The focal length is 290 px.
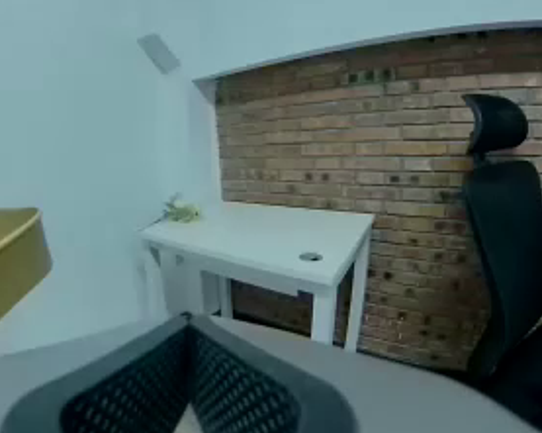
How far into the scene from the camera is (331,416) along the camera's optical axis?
6.2cm

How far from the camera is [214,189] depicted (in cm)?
156.5

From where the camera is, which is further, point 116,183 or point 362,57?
point 116,183

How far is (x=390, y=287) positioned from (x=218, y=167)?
1.02 metres

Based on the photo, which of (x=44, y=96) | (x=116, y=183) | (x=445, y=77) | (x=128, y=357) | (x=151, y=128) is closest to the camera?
(x=128, y=357)

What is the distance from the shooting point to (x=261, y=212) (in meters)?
1.35

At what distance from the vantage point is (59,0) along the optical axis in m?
0.81

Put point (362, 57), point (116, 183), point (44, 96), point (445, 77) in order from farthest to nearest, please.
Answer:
1. point (116, 183)
2. point (362, 57)
3. point (445, 77)
4. point (44, 96)

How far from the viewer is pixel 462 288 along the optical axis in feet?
3.79

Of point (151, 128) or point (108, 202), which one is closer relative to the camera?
point (108, 202)

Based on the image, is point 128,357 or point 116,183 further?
point 116,183

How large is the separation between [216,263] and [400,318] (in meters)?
0.89

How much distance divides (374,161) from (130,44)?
4.036 feet

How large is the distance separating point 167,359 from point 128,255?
1389 millimetres

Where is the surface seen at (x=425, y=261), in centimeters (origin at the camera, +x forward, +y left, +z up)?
(120.4, -63.4, -18.9)

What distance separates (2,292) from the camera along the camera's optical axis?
0.13 metres

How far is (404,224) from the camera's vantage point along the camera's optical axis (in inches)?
47.64

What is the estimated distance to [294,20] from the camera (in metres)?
1.04

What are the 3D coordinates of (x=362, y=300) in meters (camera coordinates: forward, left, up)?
(1.337, -0.414, -0.374)

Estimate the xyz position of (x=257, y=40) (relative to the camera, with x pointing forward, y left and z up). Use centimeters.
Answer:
(113.1, 3.2, 74.2)

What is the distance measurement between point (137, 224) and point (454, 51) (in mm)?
1528

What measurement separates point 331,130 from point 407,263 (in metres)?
0.64

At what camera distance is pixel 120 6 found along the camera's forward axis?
105.9cm
